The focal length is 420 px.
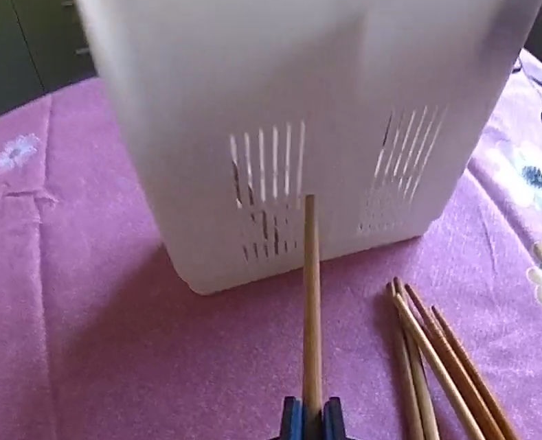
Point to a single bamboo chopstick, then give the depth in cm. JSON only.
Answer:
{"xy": [312, 298], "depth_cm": 13.8}

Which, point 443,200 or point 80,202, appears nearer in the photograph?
point 443,200

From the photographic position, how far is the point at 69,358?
0.594 feet

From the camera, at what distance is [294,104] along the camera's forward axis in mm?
121

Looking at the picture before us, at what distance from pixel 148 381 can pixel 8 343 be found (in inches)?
3.42

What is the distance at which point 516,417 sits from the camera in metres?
0.156

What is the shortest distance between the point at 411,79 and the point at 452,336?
0.122 meters

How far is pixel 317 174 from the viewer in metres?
0.151

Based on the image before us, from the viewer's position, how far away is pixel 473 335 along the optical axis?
0.183 m

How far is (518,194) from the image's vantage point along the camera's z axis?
0.241m

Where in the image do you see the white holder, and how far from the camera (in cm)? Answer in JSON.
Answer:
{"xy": [287, 85], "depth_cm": 11.5}

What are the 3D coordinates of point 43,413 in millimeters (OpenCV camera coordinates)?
(-111, 85, 164)

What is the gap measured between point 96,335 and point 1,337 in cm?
6.1

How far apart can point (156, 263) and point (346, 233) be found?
97 mm

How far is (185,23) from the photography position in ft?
0.298

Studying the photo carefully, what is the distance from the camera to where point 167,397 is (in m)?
0.169

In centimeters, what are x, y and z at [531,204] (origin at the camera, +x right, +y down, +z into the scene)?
(16.5, -1.7, 23.6)

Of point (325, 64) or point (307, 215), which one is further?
point (307, 215)

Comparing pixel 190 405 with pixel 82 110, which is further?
pixel 82 110
